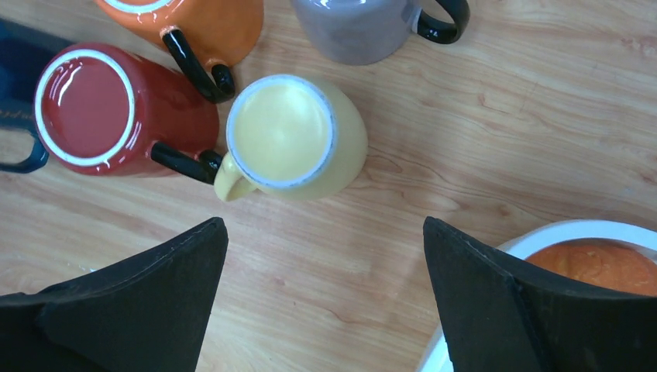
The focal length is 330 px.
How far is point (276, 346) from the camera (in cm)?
27.9
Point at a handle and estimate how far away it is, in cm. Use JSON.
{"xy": [438, 31], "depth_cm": 22.8}
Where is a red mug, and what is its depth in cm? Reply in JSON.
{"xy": [124, 115], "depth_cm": 19.4}
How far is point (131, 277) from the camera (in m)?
0.080
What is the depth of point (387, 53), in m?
0.244
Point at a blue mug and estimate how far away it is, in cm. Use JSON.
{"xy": [30, 46], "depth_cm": 22.2}
